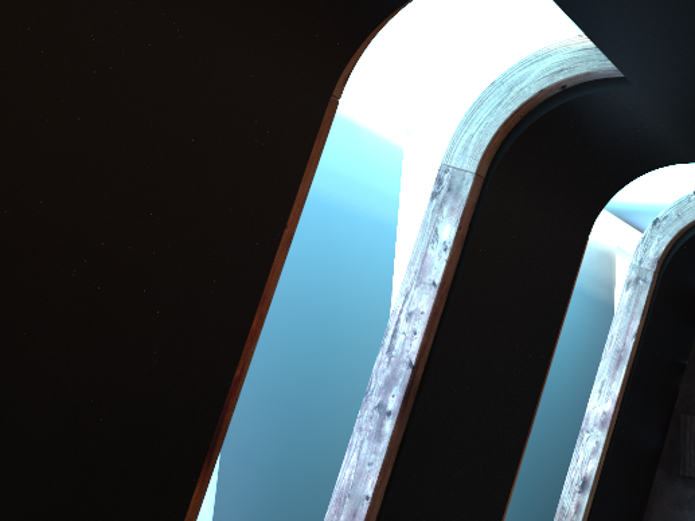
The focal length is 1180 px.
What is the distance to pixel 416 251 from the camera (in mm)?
5186

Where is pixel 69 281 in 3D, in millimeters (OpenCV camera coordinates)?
(-713, 49, 3107)

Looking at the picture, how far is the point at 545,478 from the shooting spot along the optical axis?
31.8 feet

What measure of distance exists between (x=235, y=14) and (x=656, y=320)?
18.6 ft

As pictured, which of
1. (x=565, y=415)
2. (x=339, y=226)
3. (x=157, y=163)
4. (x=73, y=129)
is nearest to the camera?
(x=73, y=129)

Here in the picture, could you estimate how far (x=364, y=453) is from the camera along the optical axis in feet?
17.0

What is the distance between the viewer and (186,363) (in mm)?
3657

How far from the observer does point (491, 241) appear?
5.39m

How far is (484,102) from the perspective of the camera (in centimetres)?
513

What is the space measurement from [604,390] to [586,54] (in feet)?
12.0

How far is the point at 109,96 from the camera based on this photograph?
300 centimetres

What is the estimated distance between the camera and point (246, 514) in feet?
19.1

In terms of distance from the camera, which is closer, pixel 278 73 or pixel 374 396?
pixel 278 73

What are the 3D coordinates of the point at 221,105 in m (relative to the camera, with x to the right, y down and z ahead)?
(-0.37, -0.45, 3.40)

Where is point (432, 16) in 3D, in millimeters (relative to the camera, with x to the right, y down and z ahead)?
(429, -1227, 5874)

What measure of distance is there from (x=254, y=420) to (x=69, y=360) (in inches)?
106

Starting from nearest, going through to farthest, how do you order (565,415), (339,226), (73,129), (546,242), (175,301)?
(73,129) → (175,301) → (546,242) → (339,226) → (565,415)

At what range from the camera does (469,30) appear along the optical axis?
6.04m

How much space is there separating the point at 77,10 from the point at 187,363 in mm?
1251

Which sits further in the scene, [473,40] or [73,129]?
[473,40]

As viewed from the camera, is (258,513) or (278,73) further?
(258,513)

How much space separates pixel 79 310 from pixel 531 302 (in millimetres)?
3311

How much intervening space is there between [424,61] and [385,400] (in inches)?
91.5
